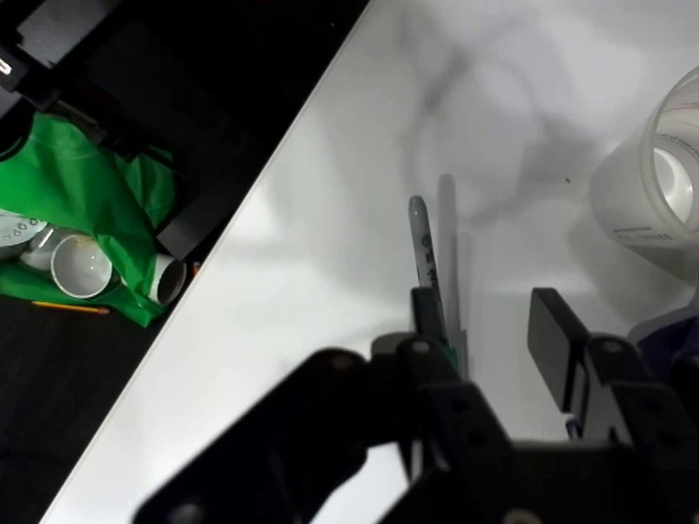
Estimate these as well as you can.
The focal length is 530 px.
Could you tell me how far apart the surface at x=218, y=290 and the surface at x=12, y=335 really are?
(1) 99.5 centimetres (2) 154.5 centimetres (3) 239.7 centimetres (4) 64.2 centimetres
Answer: (1)
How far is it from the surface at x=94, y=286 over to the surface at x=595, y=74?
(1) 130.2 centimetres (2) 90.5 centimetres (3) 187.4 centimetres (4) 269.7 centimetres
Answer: (2)
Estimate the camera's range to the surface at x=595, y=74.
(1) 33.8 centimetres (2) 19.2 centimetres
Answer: (1)
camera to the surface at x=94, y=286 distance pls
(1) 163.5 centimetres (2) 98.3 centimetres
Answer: (2)
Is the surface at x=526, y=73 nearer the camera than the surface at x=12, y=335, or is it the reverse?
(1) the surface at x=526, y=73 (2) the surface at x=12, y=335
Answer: (1)
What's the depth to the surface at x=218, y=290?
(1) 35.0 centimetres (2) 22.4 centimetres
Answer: (1)
